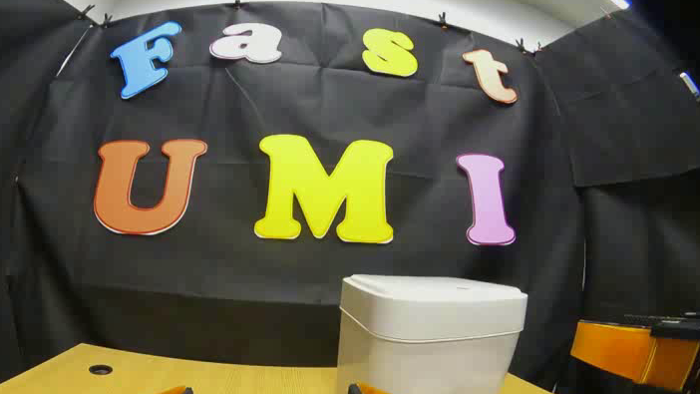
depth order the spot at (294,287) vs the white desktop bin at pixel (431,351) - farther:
spot at (294,287)
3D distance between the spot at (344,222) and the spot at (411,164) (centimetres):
27.4
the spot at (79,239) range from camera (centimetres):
58.0
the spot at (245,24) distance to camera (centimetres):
91.1
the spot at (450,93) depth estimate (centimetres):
92.5
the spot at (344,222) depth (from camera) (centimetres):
78.5
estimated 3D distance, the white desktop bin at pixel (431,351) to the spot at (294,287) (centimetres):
49.8
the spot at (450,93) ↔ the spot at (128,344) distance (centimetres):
120.5
